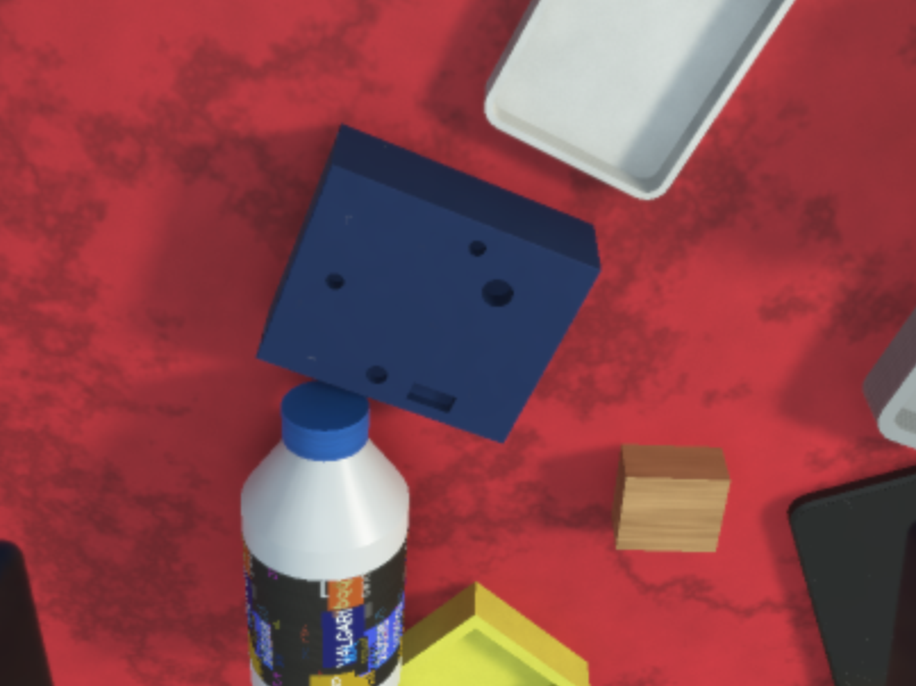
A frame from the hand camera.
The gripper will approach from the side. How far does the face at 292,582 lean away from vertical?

73°.

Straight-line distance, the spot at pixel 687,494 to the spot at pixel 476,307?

12 cm.

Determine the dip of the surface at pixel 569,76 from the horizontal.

0°.

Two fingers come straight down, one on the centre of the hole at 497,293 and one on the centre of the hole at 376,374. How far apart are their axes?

5 cm.

